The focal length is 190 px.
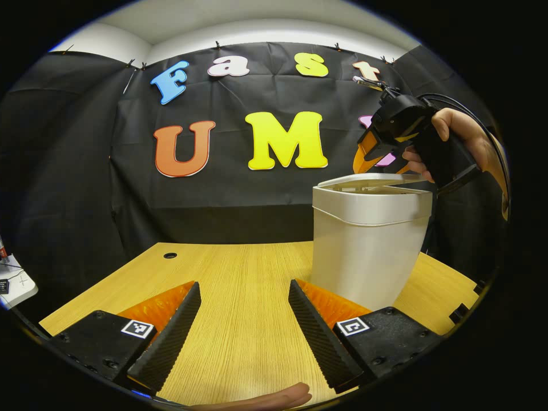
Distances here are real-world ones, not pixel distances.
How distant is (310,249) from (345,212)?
1.497 ft

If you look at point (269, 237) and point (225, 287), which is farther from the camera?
point (269, 237)

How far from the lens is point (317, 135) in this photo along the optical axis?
729 mm

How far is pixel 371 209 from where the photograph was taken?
209 millimetres

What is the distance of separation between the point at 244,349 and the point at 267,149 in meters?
0.74

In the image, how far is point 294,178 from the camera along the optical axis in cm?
73.1

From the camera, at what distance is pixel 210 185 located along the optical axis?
70.6 centimetres

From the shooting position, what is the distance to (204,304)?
32.2 cm

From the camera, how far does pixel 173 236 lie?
2.314 feet

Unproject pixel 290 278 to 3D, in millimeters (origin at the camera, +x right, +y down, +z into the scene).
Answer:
(50, 219, 448)

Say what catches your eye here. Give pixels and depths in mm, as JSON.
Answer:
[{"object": "garbage bin", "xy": [368, 245], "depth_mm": 221}, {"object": "worktop", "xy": [237, 285], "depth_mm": 409}]

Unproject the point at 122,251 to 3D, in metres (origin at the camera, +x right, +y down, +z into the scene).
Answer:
(-0.762, 0.266, 0.663)

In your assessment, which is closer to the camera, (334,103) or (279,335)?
(279,335)

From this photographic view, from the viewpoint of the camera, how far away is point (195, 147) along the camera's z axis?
2.285 feet

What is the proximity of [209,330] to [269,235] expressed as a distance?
1.684 feet

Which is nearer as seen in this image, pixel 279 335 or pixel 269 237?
pixel 279 335

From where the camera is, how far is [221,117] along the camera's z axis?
2.298 feet

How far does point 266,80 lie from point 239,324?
3.441ft
